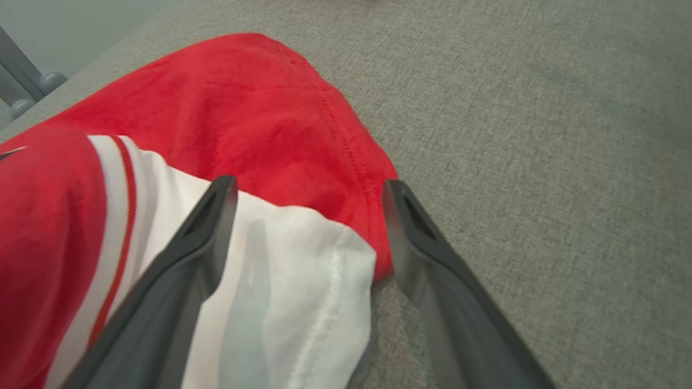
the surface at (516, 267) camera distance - 6 inches.
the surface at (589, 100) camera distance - 7 inches.
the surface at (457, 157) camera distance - 7 inches.
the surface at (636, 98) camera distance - 7 inches.
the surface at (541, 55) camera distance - 8 inches.
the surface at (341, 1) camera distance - 10 inches.
